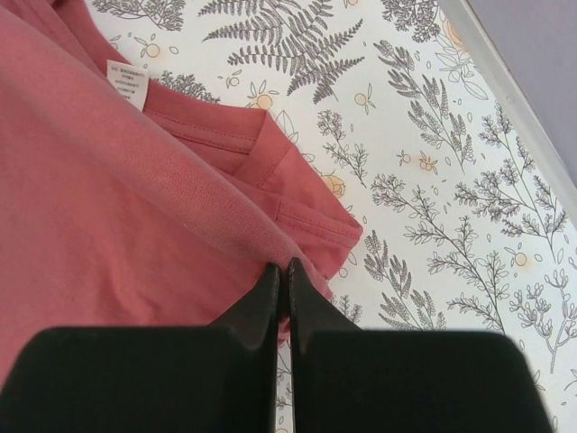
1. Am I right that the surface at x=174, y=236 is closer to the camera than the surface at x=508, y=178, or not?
yes
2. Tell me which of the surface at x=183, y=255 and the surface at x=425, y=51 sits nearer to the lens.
the surface at x=183, y=255
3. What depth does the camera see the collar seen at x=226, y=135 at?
8.9 inches
